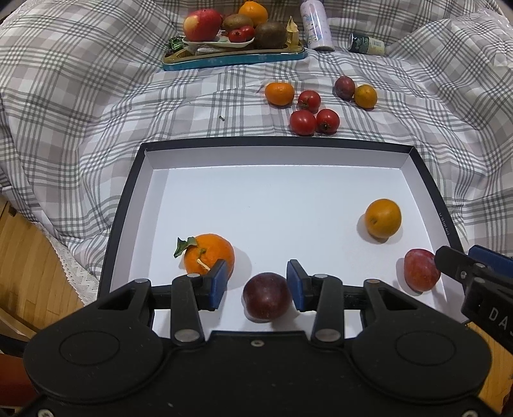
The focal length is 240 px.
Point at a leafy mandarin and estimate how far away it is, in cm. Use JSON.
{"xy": [210, 254], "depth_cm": 17.2}
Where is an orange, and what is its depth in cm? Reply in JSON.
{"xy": [365, 96], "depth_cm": 31.1}
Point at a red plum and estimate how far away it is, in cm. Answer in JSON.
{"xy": [421, 269], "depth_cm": 17.3}
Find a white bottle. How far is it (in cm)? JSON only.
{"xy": [316, 23], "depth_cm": 42.3}
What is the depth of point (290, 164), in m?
0.27
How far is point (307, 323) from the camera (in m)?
0.18
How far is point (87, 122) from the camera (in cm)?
33.5
